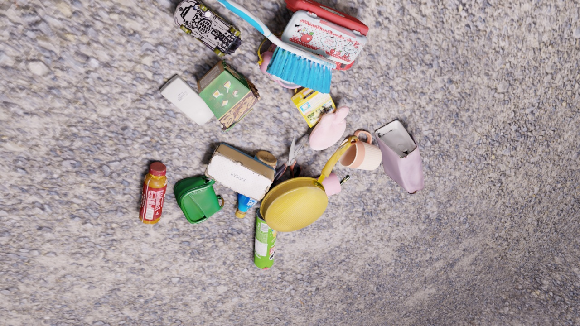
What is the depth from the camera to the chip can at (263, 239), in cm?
133.2
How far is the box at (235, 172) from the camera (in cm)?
108.2
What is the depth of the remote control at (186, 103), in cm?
96.2
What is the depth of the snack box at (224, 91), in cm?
93.7
